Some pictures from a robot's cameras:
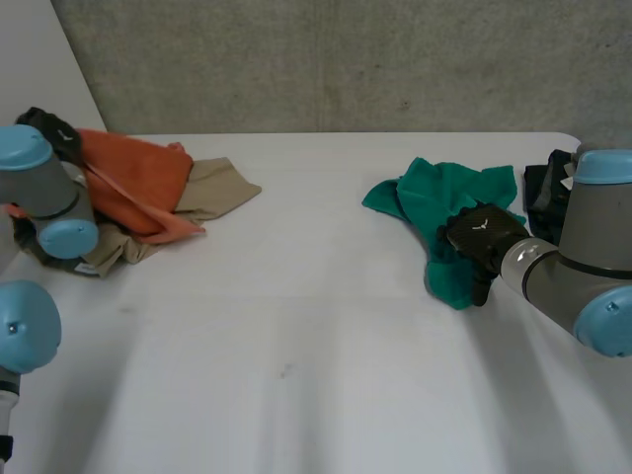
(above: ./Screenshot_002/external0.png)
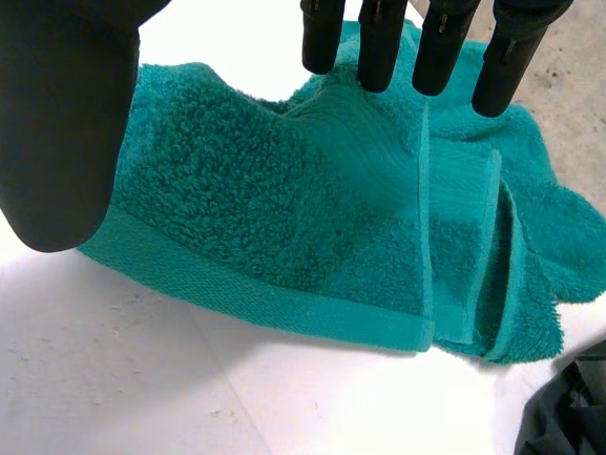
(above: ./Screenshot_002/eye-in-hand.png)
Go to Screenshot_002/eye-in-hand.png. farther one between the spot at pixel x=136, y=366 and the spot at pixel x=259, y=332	the spot at pixel x=259, y=332
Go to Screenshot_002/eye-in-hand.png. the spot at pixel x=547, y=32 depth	50.7 cm
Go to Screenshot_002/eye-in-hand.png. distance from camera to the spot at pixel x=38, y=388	11.6 cm
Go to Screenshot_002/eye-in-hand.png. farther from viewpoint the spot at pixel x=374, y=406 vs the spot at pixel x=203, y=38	the spot at pixel x=203, y=38
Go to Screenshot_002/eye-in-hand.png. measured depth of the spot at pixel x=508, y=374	24.8 cm
